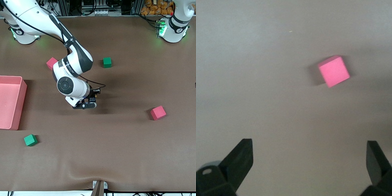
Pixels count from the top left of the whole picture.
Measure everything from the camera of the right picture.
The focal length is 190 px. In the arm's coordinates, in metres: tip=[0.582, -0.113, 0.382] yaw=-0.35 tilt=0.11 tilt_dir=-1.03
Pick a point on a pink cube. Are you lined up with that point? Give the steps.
Pink cube: at (334, 71)
Spot straight below the gripper: (307, 79)
Offset right in the image ≈ 0.068 m
Offset up in the image ≈ 0.026 m
Image right, in the arm's axes = (cos(yaw), sin(yaw)) = (cos(-0.35), sin(-0.35)) = (0.939, -0.343)
Image up, in the arm's axes = (-sin(yaw), cos(yaw)) = (0.343, 0.939)
Move = offset right · image right + offset up · image up = 0.068 · (0.939, -0.343) + 0.026 · (0.343, 0.939) = (0.073, 0.001) m
New position = tip + move = (0.582, -0.113) + (0.073, 0.001) = (0.655, -0.112) m
Length of the move = √(0.073² + 0.001²) = 0.073 m
Lined up (within 0.02 m)? 0.073 ≥ 0.02, so no
